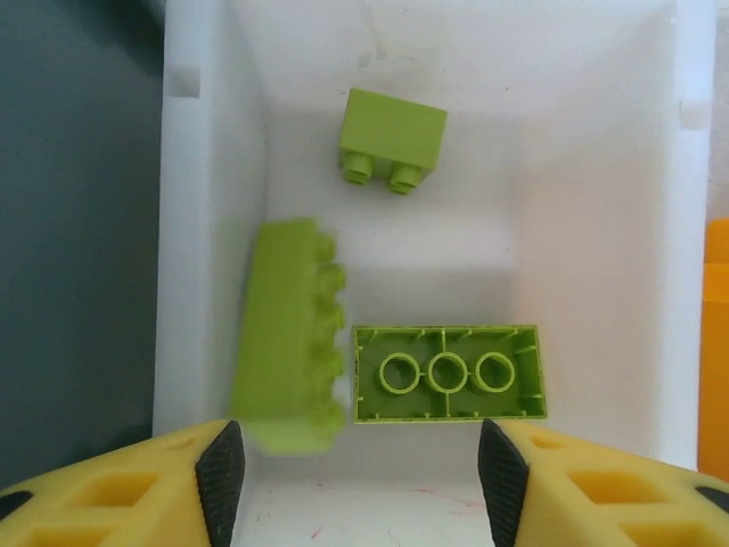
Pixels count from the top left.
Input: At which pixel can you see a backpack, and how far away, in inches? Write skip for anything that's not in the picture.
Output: skip
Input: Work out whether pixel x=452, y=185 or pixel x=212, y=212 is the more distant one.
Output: pixel x=452, y=185
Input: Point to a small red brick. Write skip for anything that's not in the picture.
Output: skip
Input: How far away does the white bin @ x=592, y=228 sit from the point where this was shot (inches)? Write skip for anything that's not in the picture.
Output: 5.0
